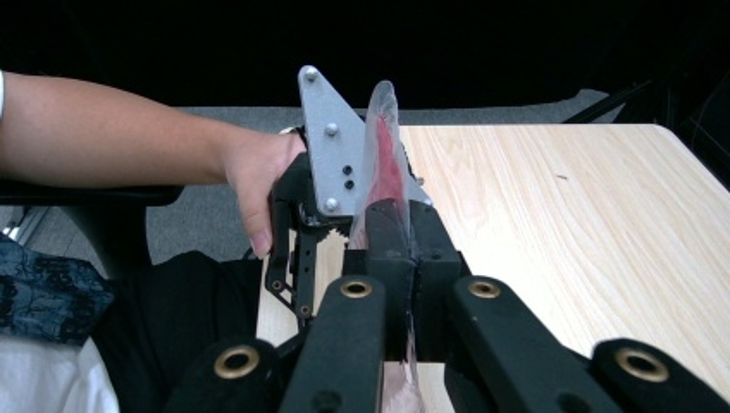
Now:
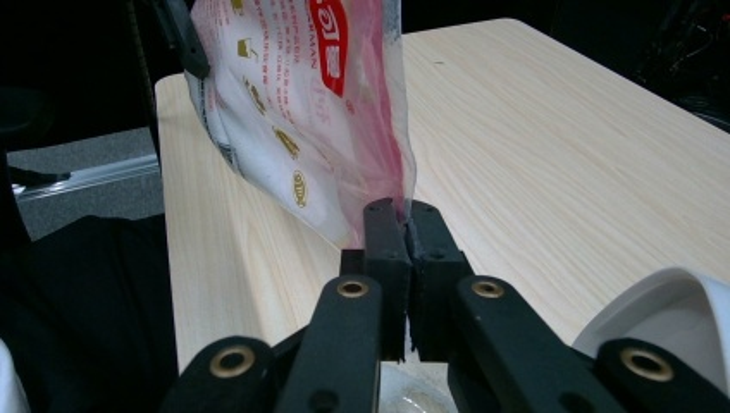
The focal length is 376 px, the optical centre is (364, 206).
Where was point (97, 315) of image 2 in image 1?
[182, 364]
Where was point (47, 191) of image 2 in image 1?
hidden
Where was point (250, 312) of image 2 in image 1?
out of view
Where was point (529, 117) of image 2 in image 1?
[646, 286]
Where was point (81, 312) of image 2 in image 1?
[171, 357]
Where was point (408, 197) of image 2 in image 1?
moved
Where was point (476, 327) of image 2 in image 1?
on the gripper
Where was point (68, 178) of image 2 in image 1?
hidden
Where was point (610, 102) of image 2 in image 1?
out of view
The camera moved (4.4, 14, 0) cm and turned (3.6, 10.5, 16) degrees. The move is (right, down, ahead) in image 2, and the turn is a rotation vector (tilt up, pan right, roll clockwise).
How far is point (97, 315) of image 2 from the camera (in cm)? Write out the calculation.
Same point in image 1: (182, 364)
Lens distortion: small
Without the rotation = (182, 364) rotated by (-3.6, -10.5, -16) degrees = (144, 472)
Parallax in y = 472 - 315 = 157 px
Pixels from centre = 472 - 206 = 266 px
Depth = (focal length * move down - pixels from centre * move ahead) / parallax = (376 * 14 - 266 * 0) / 157 = (5264 - 0) / 157 = 5264 / 157 = 33.5 cm
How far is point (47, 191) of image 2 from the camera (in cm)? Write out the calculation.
Same point in image 1: hidden, so can't triangulate
Depth by eye ~ 118.1 cm
